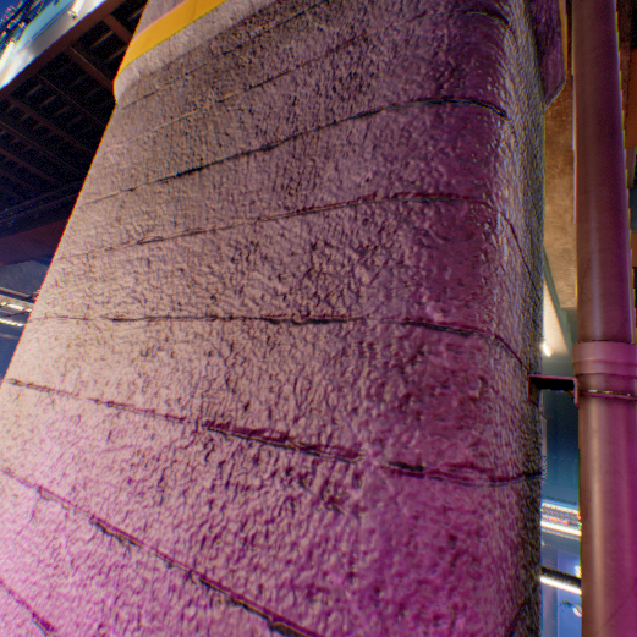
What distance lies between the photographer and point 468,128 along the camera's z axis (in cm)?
123

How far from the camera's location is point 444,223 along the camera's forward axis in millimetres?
1160

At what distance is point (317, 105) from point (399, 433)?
1.33 metres

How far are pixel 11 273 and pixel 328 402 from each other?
3227 centimetres

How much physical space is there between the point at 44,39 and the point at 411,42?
1220cm

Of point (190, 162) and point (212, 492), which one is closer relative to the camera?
point (212, 492)

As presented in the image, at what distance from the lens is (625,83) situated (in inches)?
176

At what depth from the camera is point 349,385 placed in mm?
1131

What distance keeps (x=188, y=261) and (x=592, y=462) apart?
1.80 metres

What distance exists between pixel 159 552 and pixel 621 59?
6235 mm

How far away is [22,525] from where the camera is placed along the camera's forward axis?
1890 mm

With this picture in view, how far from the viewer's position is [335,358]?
118cm

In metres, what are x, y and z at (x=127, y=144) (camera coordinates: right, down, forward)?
(-1.25, -1.15, 2.62)

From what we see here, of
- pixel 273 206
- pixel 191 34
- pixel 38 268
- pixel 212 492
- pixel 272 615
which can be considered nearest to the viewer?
pixel 272 615

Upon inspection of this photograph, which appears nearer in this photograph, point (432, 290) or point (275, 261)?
point (432, 290)

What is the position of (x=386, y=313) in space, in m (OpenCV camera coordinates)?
(0.20, -0.02, 1.14)

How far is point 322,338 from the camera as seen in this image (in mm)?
1227

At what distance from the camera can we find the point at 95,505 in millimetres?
1626

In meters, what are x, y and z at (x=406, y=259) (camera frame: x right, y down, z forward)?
(0.27, -0.18, 1.16)

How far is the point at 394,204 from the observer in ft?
4.05

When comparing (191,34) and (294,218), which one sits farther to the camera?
(191,34)

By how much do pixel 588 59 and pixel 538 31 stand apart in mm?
340

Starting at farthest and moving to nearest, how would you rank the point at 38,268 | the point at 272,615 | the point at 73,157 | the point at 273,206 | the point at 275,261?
the point at 38,268 → the point at 73,157 → the point at 273,206 → the point at 275,261 → the point at 272,615
